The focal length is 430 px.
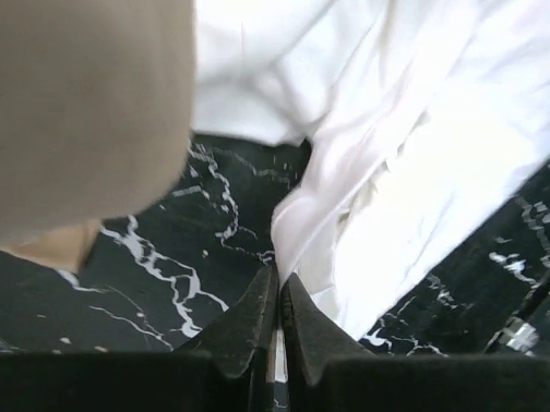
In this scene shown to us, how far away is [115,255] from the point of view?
0.891ft

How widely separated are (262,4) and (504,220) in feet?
0.701

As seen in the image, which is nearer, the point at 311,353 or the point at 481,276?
the point at 311,353

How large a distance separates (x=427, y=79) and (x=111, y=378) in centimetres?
18.7

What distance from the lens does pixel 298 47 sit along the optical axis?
0.184 metres

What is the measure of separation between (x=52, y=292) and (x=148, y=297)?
6.1 centimetres

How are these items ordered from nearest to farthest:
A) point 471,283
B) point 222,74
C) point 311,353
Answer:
point 311,353, point 222,74, point 471,283

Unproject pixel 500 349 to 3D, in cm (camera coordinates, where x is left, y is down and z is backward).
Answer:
(-16.6, 10.6, -30.5)

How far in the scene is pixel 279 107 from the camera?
0.210 m

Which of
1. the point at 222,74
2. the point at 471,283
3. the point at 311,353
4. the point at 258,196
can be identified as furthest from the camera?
the point at 471,283

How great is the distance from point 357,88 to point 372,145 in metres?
0.029

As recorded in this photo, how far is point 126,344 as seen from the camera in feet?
0.935

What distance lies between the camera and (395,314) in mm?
290

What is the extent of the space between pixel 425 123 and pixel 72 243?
21.5 cm

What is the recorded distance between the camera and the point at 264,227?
0.896 ft

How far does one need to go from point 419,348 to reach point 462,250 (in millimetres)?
77

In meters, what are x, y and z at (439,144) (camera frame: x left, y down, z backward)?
(-0.075, -0.028, -0.195)

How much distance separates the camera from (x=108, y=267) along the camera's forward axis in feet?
0.895

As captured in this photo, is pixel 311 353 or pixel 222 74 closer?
pixel 311 353

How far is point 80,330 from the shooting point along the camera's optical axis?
0.922 ft

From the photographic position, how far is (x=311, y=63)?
0.190 metres

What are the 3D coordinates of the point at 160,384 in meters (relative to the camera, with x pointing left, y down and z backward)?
(0.009, 0.014, -0.032)

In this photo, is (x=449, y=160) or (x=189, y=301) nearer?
(x=449, y=160)
